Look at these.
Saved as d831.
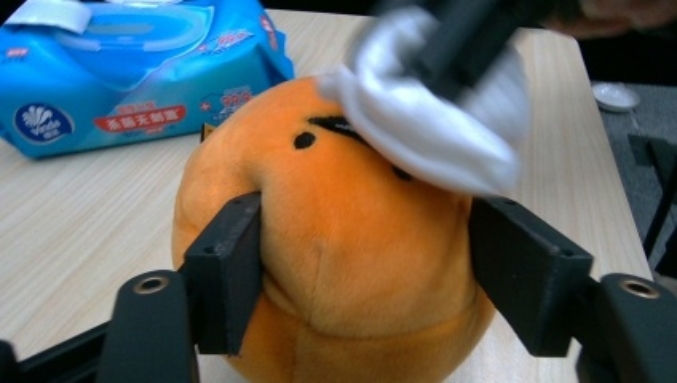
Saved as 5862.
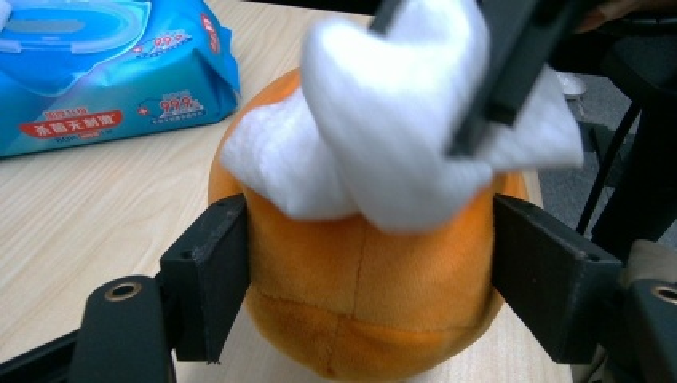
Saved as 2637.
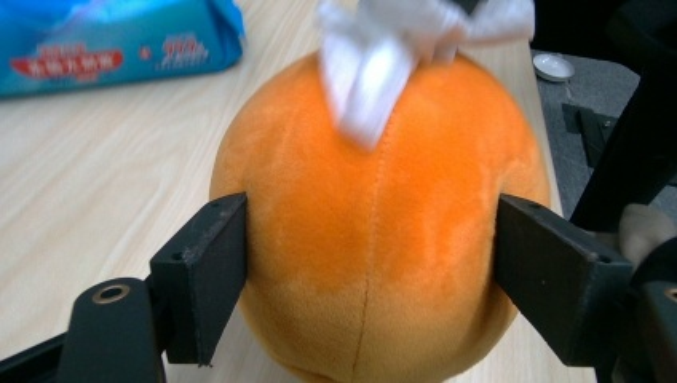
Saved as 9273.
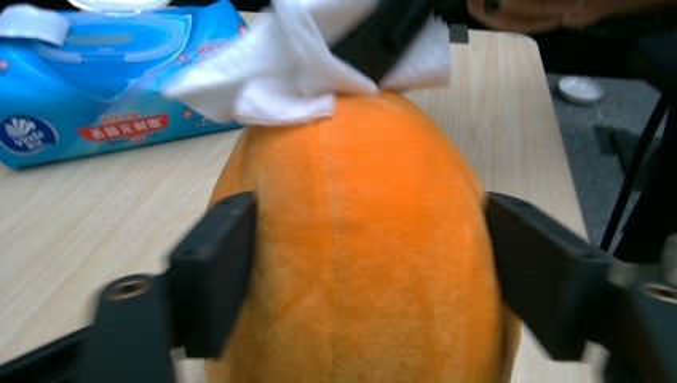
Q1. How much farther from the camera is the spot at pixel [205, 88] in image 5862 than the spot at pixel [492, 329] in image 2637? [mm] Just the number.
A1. 164

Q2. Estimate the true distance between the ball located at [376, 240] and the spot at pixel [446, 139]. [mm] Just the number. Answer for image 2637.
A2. 28

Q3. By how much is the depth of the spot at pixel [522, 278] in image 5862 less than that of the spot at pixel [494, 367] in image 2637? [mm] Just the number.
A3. 70

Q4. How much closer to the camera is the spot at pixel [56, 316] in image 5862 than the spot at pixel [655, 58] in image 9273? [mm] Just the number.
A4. 100

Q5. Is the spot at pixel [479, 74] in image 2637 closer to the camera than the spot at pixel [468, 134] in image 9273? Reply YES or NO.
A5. YES

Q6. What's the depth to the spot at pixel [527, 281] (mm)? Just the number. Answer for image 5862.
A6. 77

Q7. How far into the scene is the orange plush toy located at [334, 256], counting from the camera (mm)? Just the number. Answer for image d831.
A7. 75

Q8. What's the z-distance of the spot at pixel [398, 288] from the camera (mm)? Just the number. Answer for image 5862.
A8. 73

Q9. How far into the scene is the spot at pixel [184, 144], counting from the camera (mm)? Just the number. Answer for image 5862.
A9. 258

